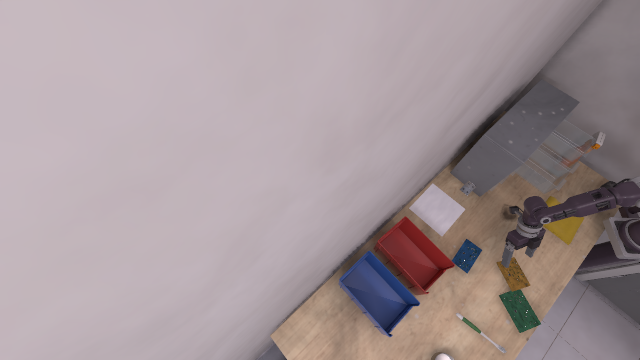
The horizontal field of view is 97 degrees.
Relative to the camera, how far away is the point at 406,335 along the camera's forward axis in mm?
1010

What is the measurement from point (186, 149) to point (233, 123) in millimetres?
24

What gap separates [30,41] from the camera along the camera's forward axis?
0.07m

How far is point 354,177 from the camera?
0.36 m

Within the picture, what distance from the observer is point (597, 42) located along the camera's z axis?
1139 millimetres

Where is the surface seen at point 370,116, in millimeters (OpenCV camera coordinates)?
(44, -56, 250)

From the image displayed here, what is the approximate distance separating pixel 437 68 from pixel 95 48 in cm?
28.5

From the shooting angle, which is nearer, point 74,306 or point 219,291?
point 74,306

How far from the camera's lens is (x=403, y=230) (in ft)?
3.79

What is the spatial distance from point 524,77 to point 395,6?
115.4 centimetres

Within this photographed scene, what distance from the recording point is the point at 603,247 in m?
1.27

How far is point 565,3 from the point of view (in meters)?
0.55

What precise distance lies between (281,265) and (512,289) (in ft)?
3.44

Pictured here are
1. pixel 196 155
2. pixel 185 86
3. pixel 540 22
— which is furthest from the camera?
pixel 540 22

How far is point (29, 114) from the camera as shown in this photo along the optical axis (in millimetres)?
77

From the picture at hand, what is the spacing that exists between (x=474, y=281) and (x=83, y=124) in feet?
4.15

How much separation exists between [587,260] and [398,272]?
1010mm

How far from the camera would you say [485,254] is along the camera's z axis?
3.720 feet

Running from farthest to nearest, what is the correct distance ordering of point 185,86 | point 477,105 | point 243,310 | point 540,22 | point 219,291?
point 477,105 → point 540,22 → point 243,310 → point 219,291 → point 185,86

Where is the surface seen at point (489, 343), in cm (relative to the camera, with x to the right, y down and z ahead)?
(59.2, 57.1, 100.0)

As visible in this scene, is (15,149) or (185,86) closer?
(15,149)

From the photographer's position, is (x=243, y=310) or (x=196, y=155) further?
(x=243, y=310)

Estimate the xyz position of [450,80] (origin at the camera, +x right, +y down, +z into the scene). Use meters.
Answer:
(0.161, -0.123, 0.353)
